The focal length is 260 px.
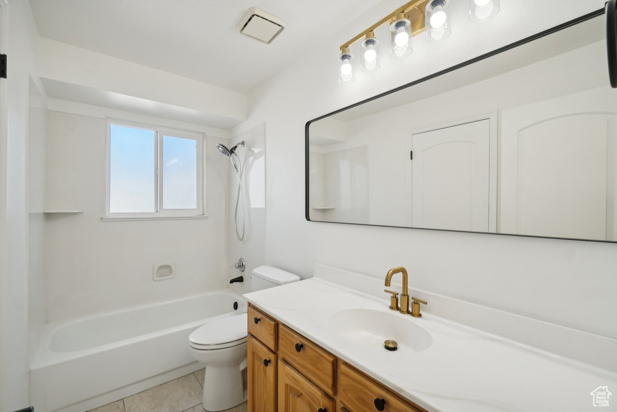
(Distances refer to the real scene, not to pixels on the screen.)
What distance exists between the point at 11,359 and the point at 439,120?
2224 millimetres

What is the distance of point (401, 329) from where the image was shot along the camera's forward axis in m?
1.15

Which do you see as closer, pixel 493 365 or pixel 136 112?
pixel 493 365

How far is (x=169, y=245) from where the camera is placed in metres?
2.69

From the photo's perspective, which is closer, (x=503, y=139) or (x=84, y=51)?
(x=503, y=139)

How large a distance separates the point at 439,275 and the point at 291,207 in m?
1.18

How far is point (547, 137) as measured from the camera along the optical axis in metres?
0.87

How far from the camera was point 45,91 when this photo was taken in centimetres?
198

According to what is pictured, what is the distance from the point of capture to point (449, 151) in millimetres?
1123

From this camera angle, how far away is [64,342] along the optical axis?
2.07 m

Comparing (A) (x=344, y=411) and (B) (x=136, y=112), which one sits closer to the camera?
(A) (x=344, y=411)

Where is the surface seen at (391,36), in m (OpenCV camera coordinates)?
(0.40, -0.81, 1.25)

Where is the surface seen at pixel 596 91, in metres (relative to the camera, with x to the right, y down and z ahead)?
(0.86, -0.34, 0.79)

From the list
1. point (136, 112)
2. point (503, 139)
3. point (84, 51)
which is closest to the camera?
point (503, 139)

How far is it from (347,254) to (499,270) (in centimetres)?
78

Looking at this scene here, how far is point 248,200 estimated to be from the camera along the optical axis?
263 centimetres

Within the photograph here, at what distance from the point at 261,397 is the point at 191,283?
5.80 ft

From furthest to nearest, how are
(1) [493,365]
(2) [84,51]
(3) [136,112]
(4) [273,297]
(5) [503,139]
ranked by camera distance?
(3) [136,112] → (2) [84,51] → (4) [273,297] → (5) [503,139] → (1) [493,365]

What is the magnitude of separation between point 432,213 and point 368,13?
116cm

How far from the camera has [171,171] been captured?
2.75 metres

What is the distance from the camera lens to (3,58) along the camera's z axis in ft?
3.46

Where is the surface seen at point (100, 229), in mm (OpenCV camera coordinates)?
(-1854, 209, 2350)

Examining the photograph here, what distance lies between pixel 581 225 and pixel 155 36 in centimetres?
242
